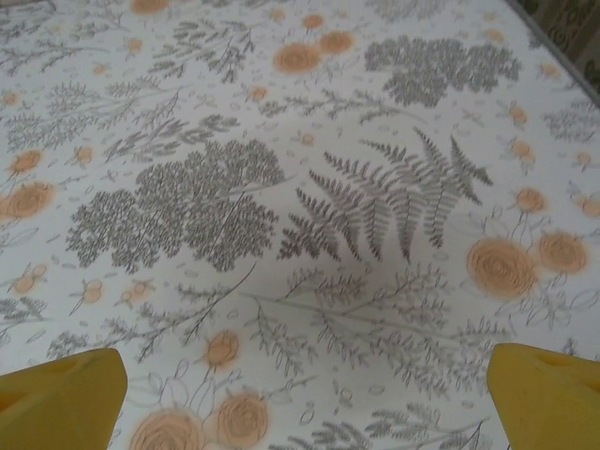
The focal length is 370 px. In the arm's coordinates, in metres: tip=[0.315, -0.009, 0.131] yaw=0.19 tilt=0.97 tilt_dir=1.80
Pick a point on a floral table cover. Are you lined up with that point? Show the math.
Floral table cover: at (303, 203)
Where the gripper would land if it went straight down: (318, 402)
Gap right in the image ≈ -0.006 m
Gap up in the image ≈ 0.124 m
Image right, in the arm's axes = (cos(yaw), sin(yaw)) = (cos(0.19), sin(0.19)) = (0.982, 0.189)
Image up, in the arm's axes = (-sin(yaw), cos(yaw)) = (-0.189, 0.982)
Move = gap right × image right + gap up × image up = -0.006 × (0.982, 0.189) + 0.124 × (-0.189, 0.982) = (-0.029, 0.121) m
New position = tip + move = (0.315, -0.009) + (-0.029, 0.121) = (0.286, 0.112) m
Distance to move = √((-0.029)² + 0.121²) = 0.124 m
Lined up (within 0.02 m)? 0.124 ≥ 0.02, so no
